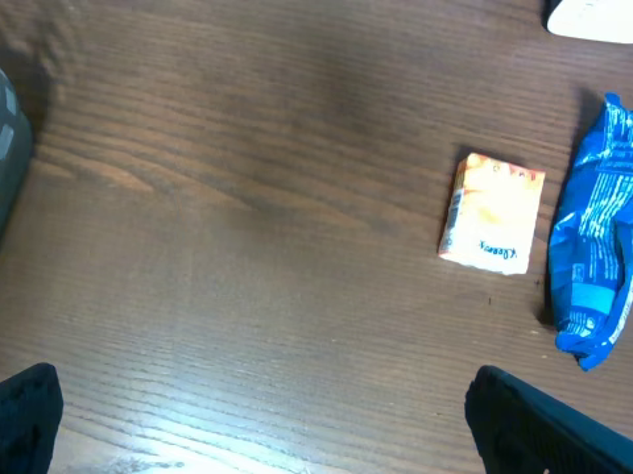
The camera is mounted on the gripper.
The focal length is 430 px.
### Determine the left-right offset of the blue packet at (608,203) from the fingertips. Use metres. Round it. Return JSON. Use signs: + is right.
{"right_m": 0.25}

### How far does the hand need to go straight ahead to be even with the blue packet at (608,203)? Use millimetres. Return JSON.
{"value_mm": 210}

